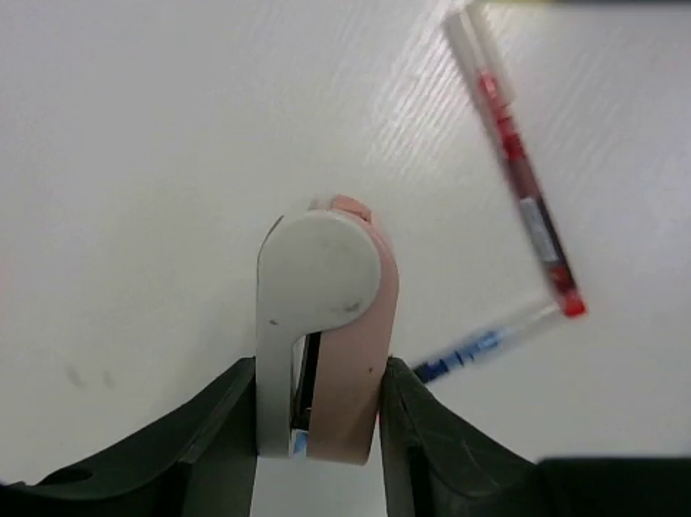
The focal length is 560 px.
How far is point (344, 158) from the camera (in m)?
0.25
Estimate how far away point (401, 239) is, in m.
0.25
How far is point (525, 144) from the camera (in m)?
0.24
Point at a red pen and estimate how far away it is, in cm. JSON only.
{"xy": [466, 28], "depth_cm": 23.7}
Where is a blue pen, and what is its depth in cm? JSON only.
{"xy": [532, 319], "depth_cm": 25.8}
